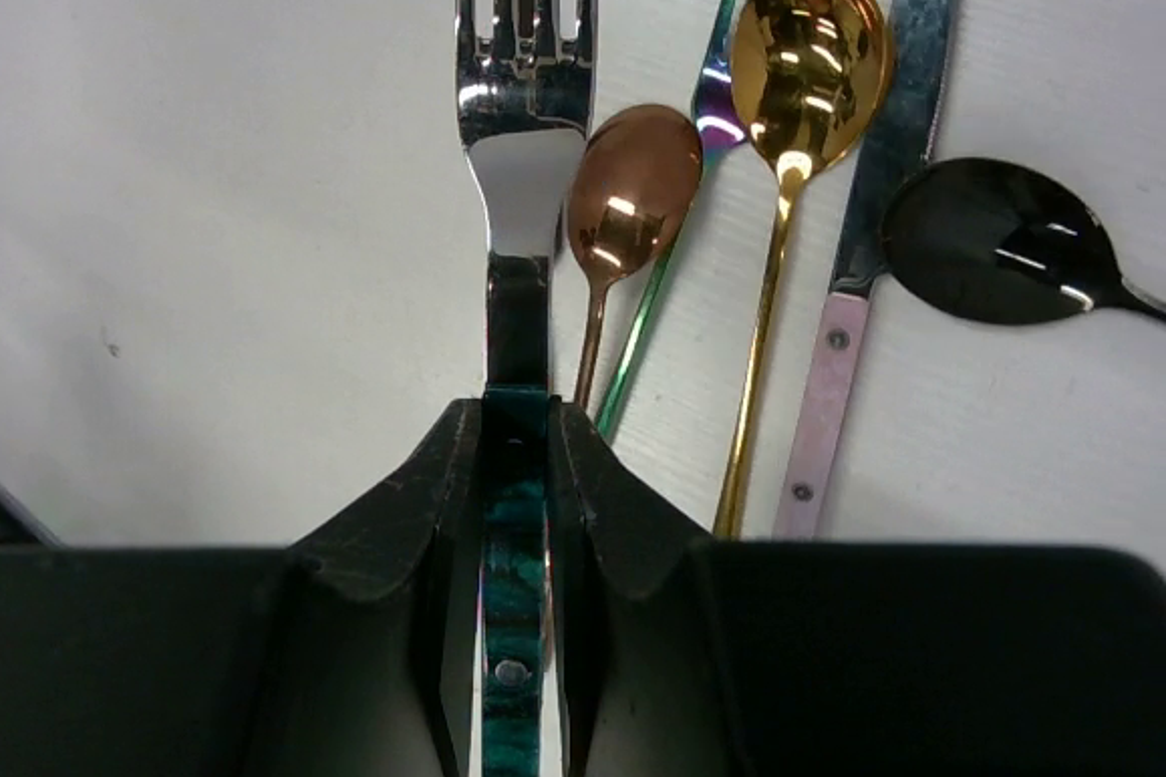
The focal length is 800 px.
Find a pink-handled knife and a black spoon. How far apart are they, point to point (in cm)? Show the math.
Pink-handled knife: at (844, 290), depth: about 21.6 cm
Black spoon: at (995, 240), depth: about 18.6 cm
Gap in the image plane: about 2.6 cm
Depth gap = 21.6 - 18.6 = 3.0 cm
Total distance = sqrt(gap in the image plane^2 + depth gap^2) = sqrt(2.6^2 + 3.0^2) = 4.0 cm
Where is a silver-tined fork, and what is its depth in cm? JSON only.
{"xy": [522, 89], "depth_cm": 13.4}
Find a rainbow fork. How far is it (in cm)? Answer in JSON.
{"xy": [713, 109], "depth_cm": 23.0}
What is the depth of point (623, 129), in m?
0.240
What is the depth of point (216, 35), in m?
0.333
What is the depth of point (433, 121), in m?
0.282
